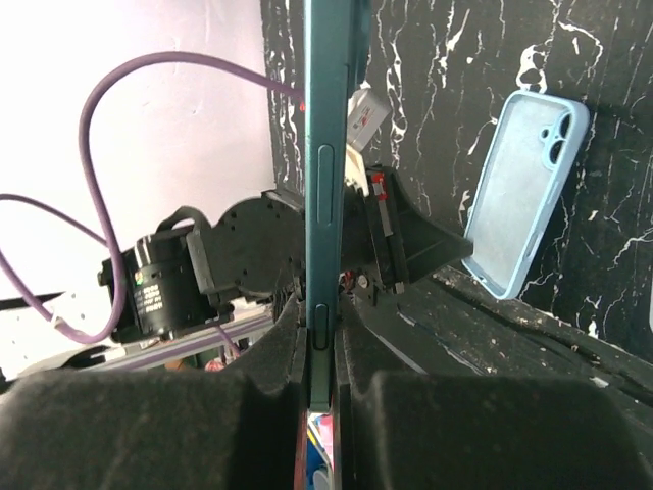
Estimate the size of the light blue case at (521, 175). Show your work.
True span ≈ 16.2 cm
Endpoints: (479, 282), (553, 97)
Span in pixels = √((553 − 479)² + (282 − 97)²) = 199 px
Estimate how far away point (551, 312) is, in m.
0.32
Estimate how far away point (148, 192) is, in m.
0.74
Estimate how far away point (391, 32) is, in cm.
41.6
